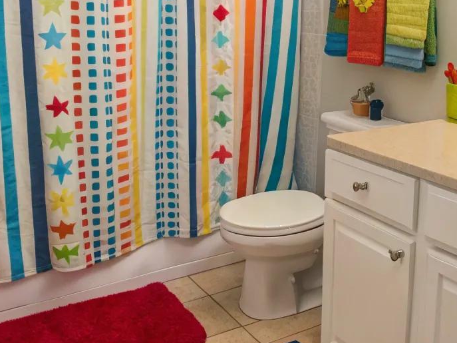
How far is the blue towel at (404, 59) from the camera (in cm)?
202.9
